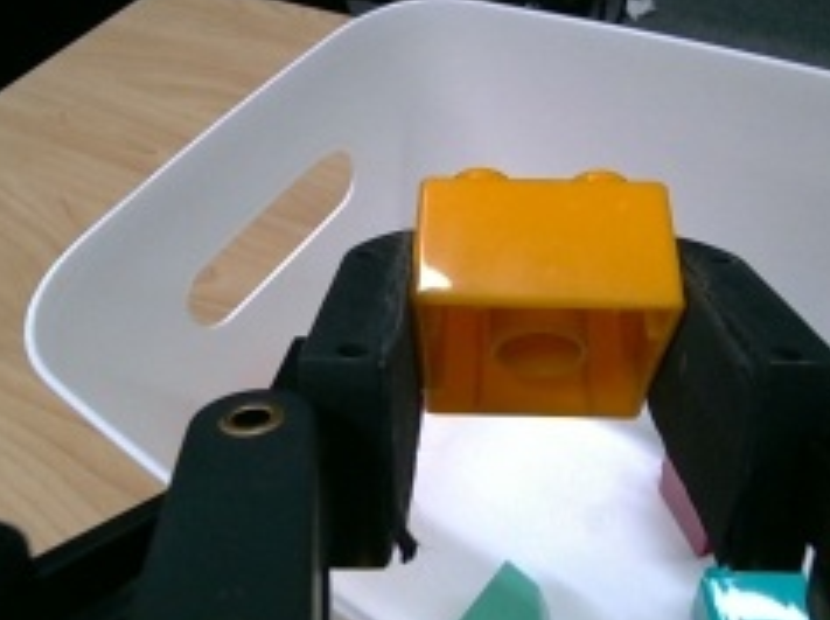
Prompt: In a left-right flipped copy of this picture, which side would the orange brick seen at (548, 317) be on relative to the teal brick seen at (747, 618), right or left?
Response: right

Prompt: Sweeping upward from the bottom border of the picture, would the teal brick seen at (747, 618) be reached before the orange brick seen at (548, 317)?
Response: yes

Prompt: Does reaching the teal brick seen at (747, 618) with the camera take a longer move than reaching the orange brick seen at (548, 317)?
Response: yes

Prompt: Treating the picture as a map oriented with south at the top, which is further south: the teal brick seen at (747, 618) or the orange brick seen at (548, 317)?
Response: the orange brick

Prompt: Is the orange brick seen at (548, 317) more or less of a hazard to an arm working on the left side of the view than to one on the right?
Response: less

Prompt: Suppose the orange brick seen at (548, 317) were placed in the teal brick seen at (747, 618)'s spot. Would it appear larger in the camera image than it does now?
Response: no

